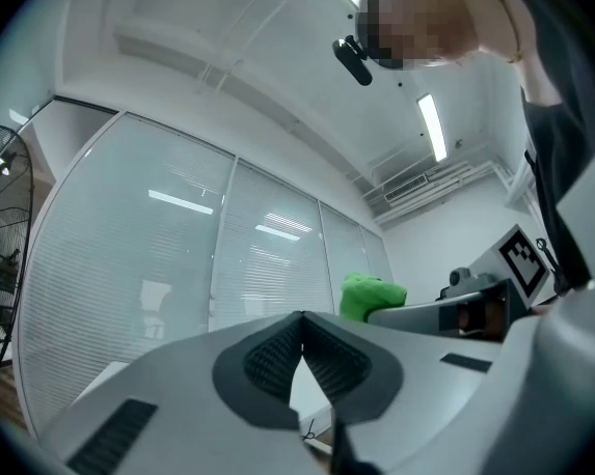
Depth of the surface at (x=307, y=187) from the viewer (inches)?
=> around 69.5 in
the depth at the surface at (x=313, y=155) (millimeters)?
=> around 2235 mm
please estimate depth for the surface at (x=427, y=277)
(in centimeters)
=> around 222.9 cm
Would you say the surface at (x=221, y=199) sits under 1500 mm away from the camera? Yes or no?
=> yes
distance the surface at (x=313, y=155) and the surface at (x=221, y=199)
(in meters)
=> around 1.771 m
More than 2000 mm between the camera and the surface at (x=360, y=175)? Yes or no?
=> yes
